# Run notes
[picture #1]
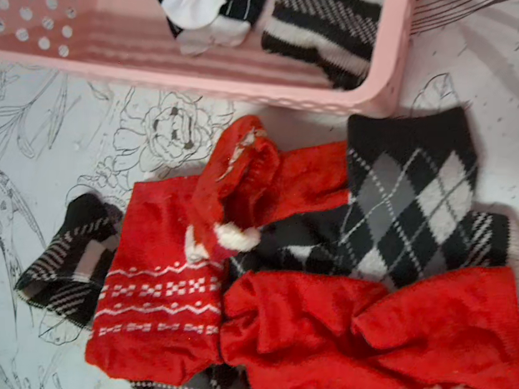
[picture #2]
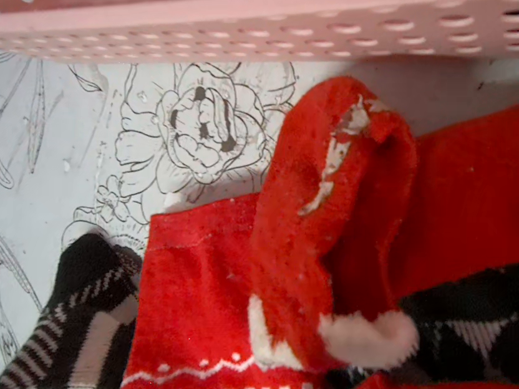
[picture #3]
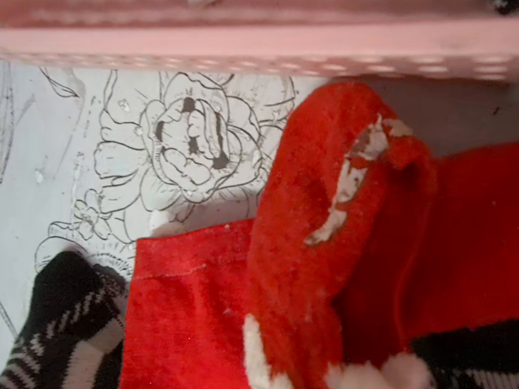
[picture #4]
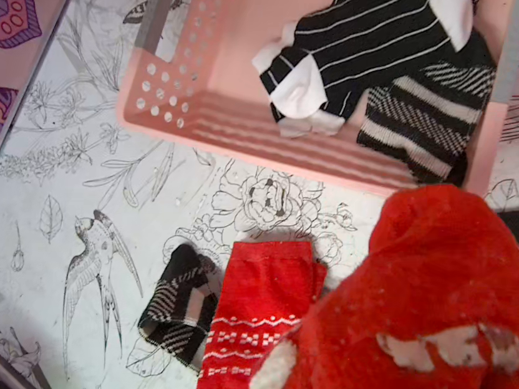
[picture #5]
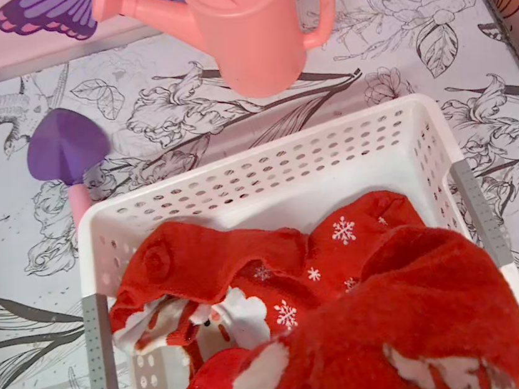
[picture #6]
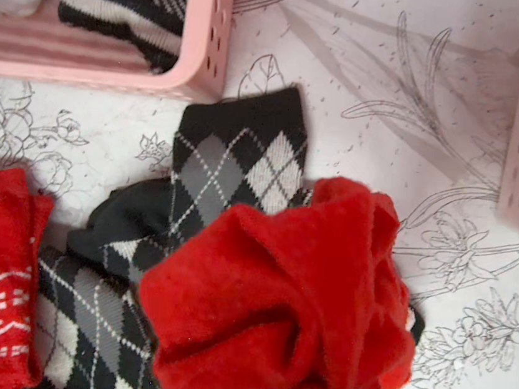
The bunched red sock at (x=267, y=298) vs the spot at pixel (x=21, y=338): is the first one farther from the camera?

no

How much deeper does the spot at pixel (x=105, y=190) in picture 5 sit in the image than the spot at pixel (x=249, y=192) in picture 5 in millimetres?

69 mm

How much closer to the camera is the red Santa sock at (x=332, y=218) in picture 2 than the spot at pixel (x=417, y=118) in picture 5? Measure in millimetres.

235 mm

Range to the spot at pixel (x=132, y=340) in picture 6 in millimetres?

233 mm

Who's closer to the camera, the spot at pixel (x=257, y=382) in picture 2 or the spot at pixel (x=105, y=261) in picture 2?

the spot at pixel (x=257, y=382) in picture 2

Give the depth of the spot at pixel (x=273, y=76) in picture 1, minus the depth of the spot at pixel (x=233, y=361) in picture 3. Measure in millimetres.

146 mm

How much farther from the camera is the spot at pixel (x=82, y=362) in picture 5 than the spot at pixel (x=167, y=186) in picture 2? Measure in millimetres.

179 mm

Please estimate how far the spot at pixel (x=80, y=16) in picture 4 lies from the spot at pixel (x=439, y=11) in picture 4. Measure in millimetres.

436 mm

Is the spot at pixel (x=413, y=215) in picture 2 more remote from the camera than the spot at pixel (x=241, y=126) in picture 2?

no

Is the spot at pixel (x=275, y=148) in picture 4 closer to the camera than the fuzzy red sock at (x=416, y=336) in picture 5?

no

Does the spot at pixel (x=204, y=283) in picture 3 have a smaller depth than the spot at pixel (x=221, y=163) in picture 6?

yes

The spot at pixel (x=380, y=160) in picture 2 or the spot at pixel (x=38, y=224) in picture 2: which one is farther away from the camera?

the spot at pixel (x=38, y=224) in picture 2

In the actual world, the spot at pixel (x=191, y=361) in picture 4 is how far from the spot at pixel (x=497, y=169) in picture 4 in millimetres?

269 mm

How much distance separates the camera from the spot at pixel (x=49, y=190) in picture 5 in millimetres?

472 mm

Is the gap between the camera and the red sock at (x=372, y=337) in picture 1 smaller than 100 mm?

no

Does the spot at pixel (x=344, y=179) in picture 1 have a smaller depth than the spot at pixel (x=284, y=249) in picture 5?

yes

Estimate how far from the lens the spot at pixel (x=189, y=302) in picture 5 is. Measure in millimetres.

345 mm

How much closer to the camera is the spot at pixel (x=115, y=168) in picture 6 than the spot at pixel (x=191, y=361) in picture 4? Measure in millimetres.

55 mm

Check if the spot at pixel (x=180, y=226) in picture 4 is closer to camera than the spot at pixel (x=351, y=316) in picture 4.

no

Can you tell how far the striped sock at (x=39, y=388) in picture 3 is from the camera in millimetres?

180 mm

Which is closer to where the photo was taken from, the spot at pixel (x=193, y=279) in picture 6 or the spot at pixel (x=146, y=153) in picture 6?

the spot at pixel (x=193, y=279) in picture 6

